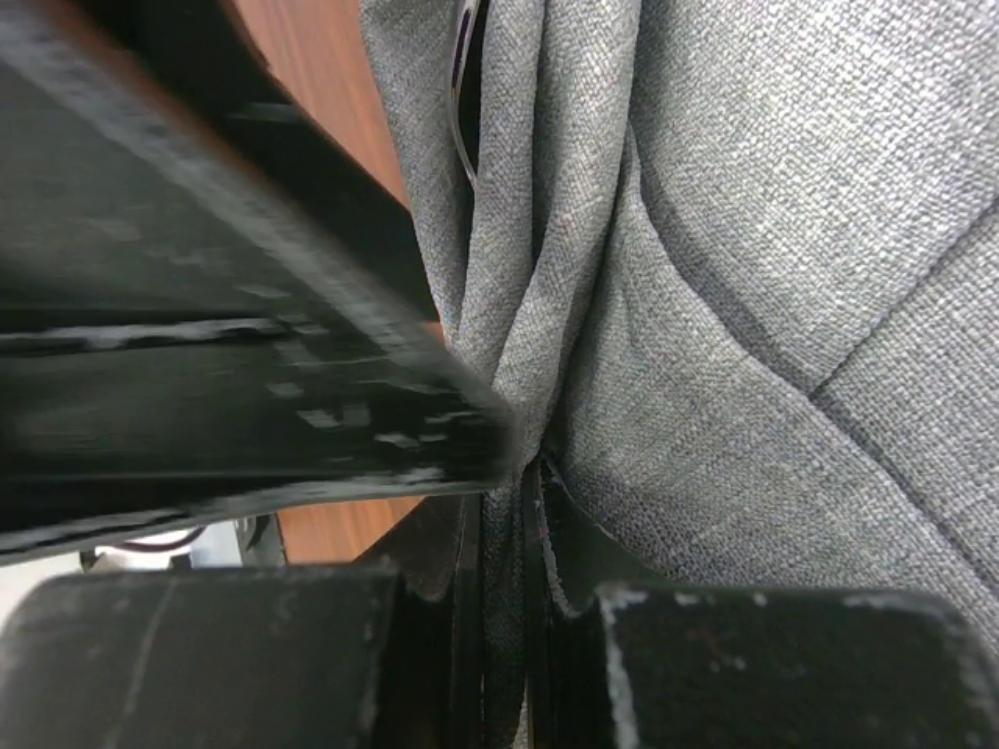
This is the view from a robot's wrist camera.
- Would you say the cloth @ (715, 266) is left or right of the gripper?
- right
